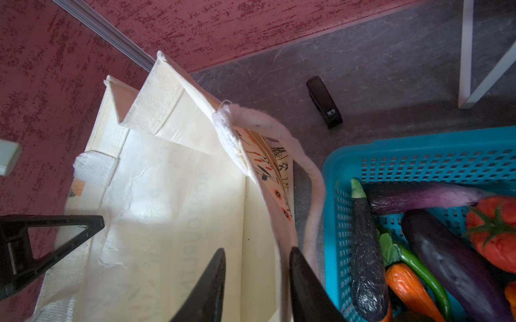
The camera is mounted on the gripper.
Q1. If the gripper heads right from where it is now, is it moving toward the orange-brown vegetable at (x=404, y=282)? Answer yes or no.
A1. yes

Q2. what's the camera-frame offset from the teal plastic basket at (x=420, y=156) to the orange-brown vegetable at (x=404, y=282) (left/right, up/down, forward/back)?
A2. left 0.3 inches, down 6.0 inches and forward 0.6 inches

